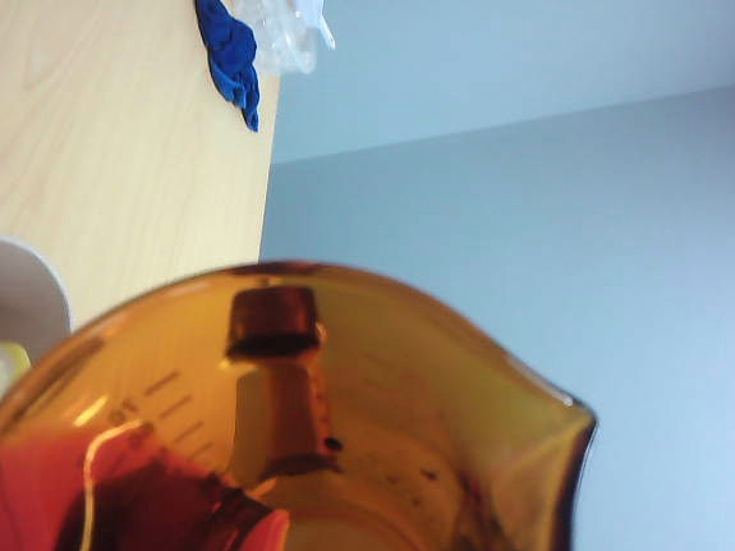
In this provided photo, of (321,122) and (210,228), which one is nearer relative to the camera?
(210,228)

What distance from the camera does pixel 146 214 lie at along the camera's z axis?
1.721ft

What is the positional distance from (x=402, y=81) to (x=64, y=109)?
5.915ft

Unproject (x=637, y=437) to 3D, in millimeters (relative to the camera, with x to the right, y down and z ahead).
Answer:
(694, 418, 1501)

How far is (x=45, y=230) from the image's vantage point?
397 millimetres

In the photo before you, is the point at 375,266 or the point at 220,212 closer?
the point at 220,212

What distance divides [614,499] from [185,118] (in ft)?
4.445

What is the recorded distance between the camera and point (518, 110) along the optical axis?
7.161 ft

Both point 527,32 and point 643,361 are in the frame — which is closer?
point 643,361

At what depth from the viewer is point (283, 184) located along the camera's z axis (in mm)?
2442

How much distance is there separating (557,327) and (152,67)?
4.717 ft

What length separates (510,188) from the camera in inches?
81.36

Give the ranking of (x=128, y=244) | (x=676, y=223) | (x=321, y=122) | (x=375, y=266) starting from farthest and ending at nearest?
1. (x=321, y=122)
2. (x=375, y=266)
3. (x=676, y=223)
4. (x=128, y=244)

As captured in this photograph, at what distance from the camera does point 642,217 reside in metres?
1.853

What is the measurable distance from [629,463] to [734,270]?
65.5 cm

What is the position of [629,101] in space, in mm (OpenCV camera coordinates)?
(941, -624, 2113)

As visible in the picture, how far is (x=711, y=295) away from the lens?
1653 mm

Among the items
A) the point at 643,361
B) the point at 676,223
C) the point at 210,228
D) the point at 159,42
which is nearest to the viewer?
the point at 159,42

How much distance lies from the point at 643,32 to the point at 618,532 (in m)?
1.513

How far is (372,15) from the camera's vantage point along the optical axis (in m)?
1.907

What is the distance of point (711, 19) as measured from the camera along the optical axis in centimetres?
184.5

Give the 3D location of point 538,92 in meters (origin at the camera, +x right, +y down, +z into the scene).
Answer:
(0.616, -0.657, 2.111)

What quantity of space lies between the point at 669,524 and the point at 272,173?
189.2cm
